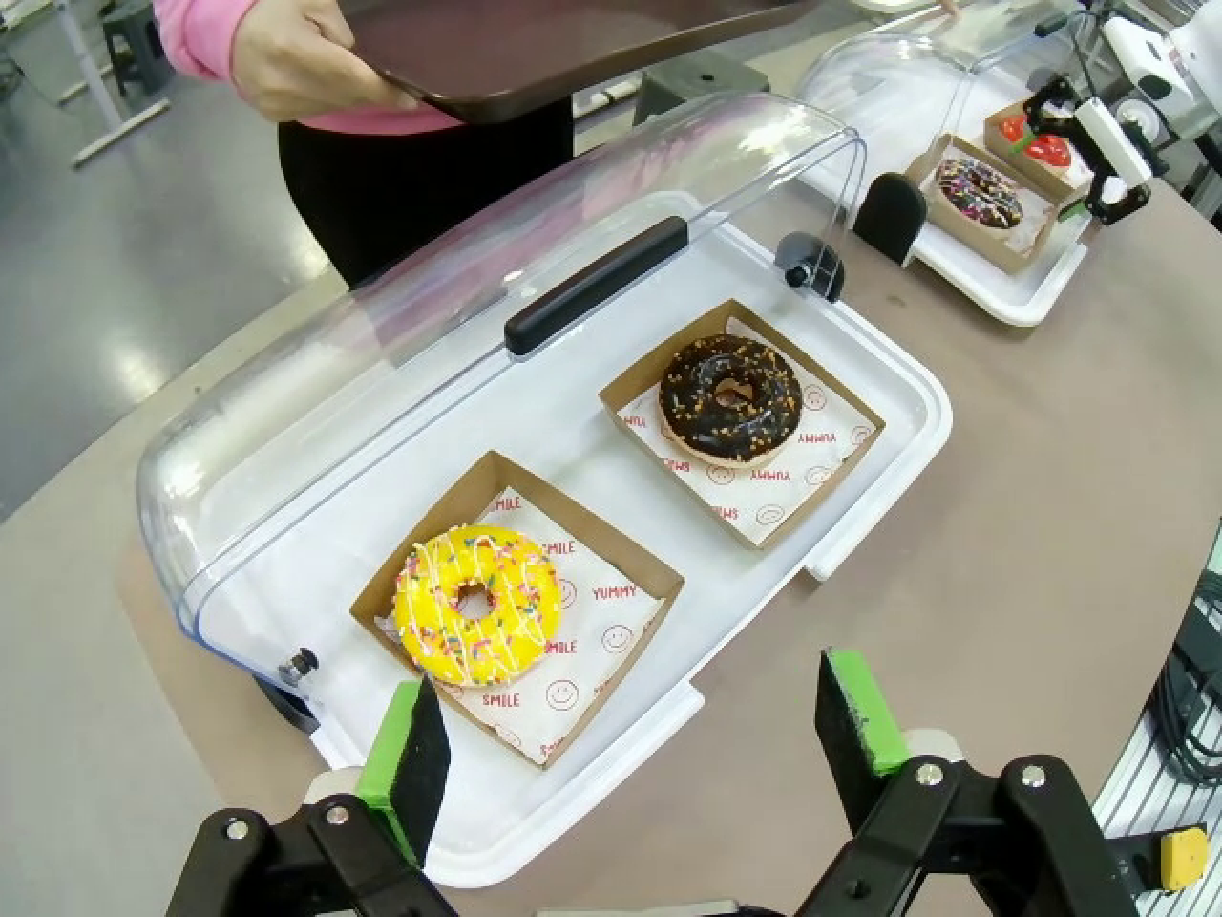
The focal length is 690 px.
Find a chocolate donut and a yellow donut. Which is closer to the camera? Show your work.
Chocolate donut: pixel (728, 392), depth ≈ 43.7 cm
Yellow donut: pixel (461, 650), depth ≈ 35.3 cm
Compare the depths: 35.3 < 43.7
Closer to the camera: yellow donut
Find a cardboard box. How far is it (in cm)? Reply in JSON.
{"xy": [493, 472], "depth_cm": 41.3}
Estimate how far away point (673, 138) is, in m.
0.329
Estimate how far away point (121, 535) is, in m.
1.343
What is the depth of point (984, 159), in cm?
58.8
